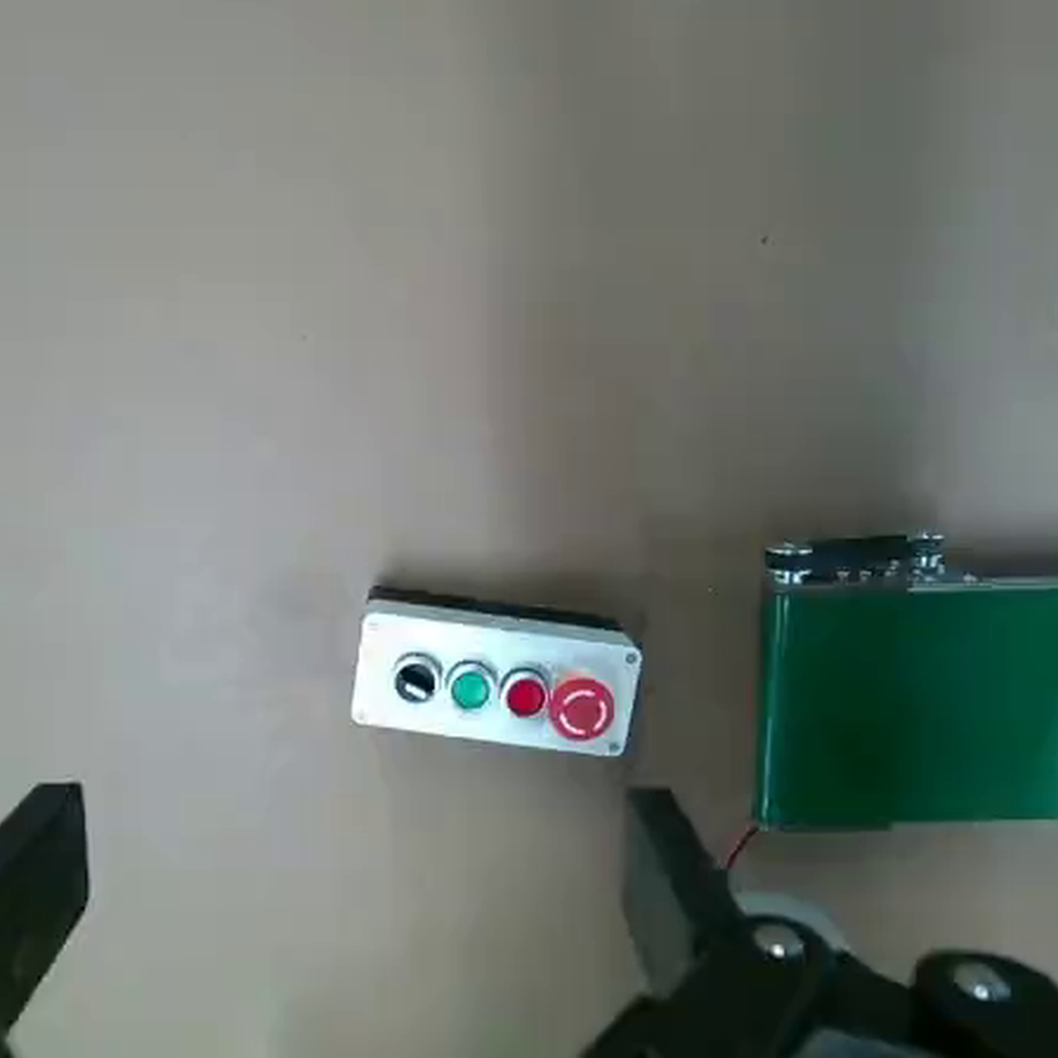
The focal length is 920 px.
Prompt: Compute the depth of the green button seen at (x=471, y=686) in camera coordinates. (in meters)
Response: around 0.548 meters

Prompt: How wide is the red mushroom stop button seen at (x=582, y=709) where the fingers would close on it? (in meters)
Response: around 0.038 meters

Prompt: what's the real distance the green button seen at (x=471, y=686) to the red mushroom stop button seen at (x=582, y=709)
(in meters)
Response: around 0.067 meters

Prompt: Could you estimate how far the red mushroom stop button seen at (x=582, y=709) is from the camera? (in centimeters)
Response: around 54.0 centimeters

